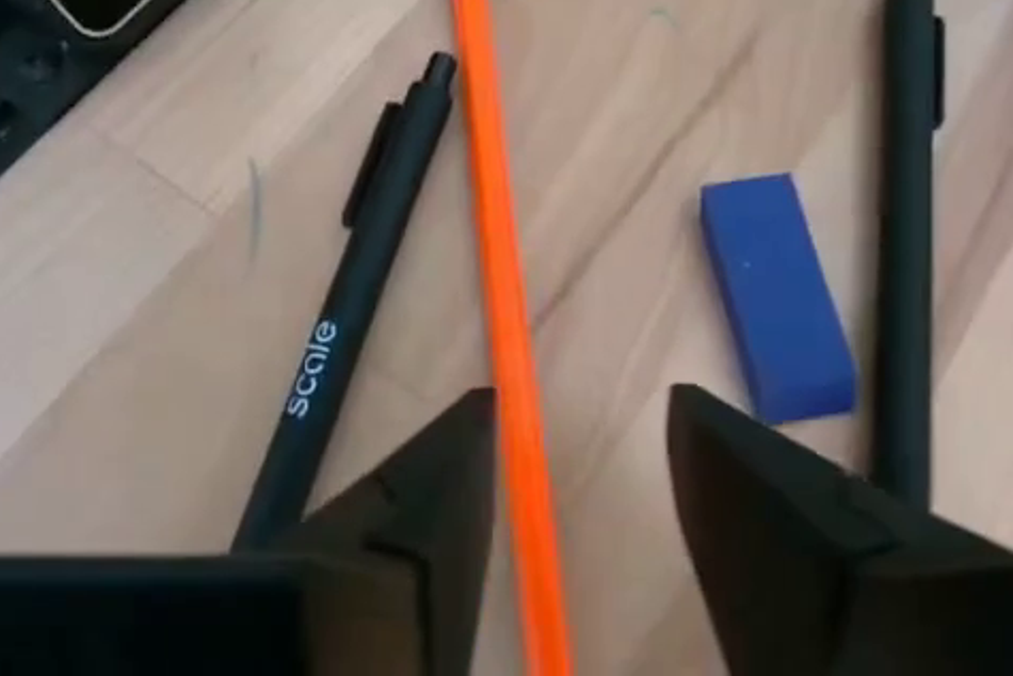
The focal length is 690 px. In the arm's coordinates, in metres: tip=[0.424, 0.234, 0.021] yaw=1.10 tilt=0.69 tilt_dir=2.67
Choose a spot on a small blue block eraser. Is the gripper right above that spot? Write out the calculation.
Small blue block eraser: at (779, 297)
Spot straight below the gripper: (566, 434)
Offset right in the image ≈ 0.041 m
Offset up in the image ≈ 0.025 m
Image right, in the arm's axes = (cos(yaw), sin(yaw)) = (cos(1.10), sin(1.10)) = (0.454, 0.891)
Image up, in the arm's axes = (-sin(yaw), cos(yaw)) = (-0.891, 0.454)
Move = offset right × image right + offset up × image up = 0.041 × (0.454, 0.891) + 0.025 × (-0.891, 0.454) = (-0.004, 0.048) m
Goal = tip + move = (0.424, 0.234) + (-0.004, 0.048) = (0.420, 0.282) m
Distance to move = √((-0.004)² + 0.048²) = 0.048 m
Lined up (within 0.02 m)? 0.048 ≥ 0.02, so no
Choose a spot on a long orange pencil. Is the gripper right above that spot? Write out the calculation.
Long orange pencil: at (508, 314)
Spot straight below the gripper: (566, 434)
Offset right in the image ≈ -0.011 m
Offset up in the image ≈ 0.022 m
Image right, in the arm's axes = (cos(yaw), sin(yaw)) = (cos(1.10), sin(1.10)) = (0.454, 0.891)
Image up, in the arm's axes = (-sin(yaw), cos(yaw)) = (-0.891, 0.454)
Move = offset right × image right + offset up × image up = -0.011 × (0.454, 0.891) + 0.022 × (-0.891, 0.454) = (-0.025, 0.000) m
Goal = tip + move = (0.424, 0.234) + (-0.025, 0.000) = (0.399, 0.234) m
Distance to move = √((-0.025)² + 0.000²) = 0.025 m
Lined up (within 0.02 m)? 0.025 ≥ 0.02, so no
